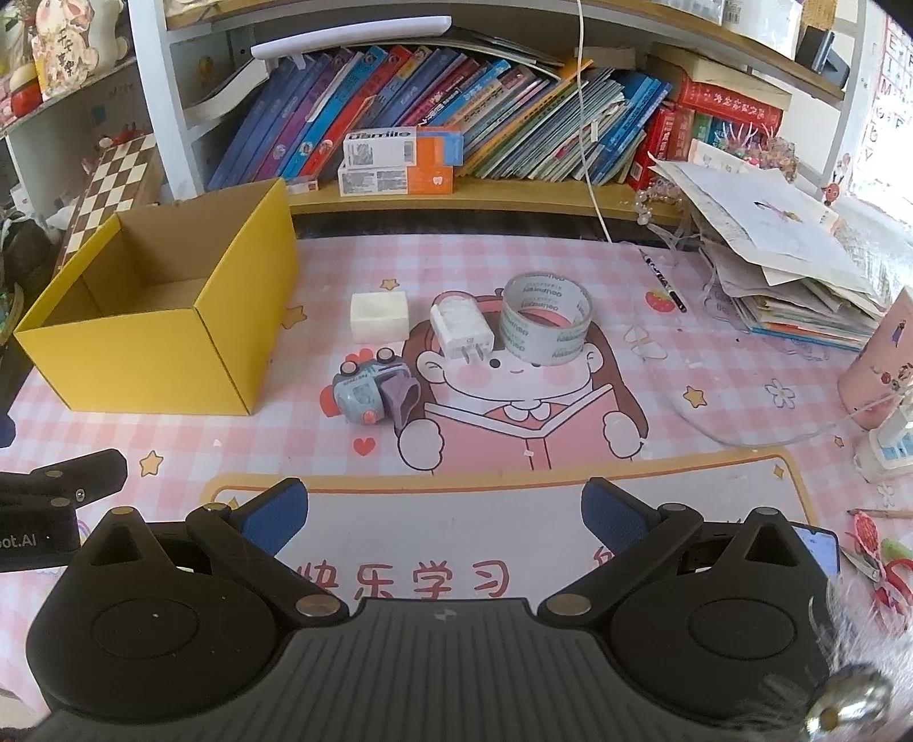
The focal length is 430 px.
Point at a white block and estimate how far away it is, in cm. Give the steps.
Position in the image: (379, 316)
Edges: (349, 320), (408, 316)
Size in pixels = √((408 − 349)² + (320 − 316)²) = 59 px
Actual size ≈ 5.2 cm
Distance from the camera = focal length × actual size ÷ size in pixels = 430 × 5.2 ÷ 59 = 37.9 cm
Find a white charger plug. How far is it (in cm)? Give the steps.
Position in the image: (461, 331)
Edges: (437, 337), (484, 318)
Size in pixels = √((484 − 437)² + (337 − 318)²) = 51 px
Actual size ≈ 4.6 cm
Distance from the camera = focal length × actual size ÷ size in pixels = 430 × 4.6 ÷ 51 = 38.8 cm
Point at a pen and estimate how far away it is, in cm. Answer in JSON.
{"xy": [662, 279], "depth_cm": 46.1}
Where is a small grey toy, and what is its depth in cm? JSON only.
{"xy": [374, 394], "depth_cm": 30.6}
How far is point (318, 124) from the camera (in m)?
0.48
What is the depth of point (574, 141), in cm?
50.2
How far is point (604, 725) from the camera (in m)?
0.03
